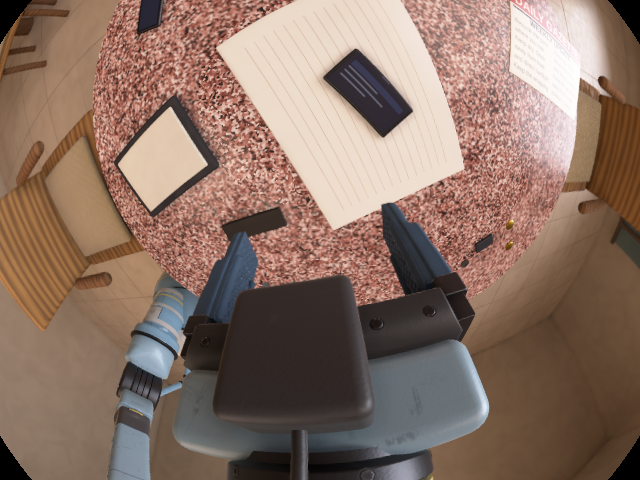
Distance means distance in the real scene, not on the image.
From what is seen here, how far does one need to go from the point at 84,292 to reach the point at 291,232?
319.3cm

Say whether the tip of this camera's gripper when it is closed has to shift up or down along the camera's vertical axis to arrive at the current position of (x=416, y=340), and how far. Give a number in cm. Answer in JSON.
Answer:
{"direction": "down", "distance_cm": 3.3}

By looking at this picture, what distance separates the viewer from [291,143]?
1.127ft

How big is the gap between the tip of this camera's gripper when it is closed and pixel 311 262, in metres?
0.340

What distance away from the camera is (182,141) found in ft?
1.010

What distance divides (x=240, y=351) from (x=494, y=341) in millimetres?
4334

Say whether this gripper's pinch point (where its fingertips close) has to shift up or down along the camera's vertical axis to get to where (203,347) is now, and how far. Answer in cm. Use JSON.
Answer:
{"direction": "down", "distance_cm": 4.3}

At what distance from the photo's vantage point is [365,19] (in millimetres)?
223

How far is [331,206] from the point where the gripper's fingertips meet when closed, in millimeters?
264

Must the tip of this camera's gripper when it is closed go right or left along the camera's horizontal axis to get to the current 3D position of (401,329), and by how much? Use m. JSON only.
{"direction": "right", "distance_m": 0.028}

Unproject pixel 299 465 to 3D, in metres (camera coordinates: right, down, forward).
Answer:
(-0.004, 0.042, 0.027)

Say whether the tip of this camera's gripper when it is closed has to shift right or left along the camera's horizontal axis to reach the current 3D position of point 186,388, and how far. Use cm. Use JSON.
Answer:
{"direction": "left", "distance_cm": 4.0}

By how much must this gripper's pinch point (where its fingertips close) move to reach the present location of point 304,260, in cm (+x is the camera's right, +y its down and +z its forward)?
(-3.1, 4.9, 33.1)

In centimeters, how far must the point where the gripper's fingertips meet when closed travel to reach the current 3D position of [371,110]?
26.3

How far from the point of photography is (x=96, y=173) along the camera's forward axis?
0.518 meters

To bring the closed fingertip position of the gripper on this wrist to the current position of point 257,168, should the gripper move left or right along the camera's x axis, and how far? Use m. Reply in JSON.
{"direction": "left", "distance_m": 0.105}

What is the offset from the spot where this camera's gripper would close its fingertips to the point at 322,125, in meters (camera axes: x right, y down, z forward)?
(0.007, -0.178, 0.170)

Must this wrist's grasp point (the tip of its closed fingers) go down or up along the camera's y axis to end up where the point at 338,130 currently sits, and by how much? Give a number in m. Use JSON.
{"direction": "up", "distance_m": 0.172}

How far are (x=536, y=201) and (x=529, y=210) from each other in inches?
1.43

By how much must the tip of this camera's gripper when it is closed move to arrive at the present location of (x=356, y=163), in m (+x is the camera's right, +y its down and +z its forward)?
(0.066, -0.127, 0.210)
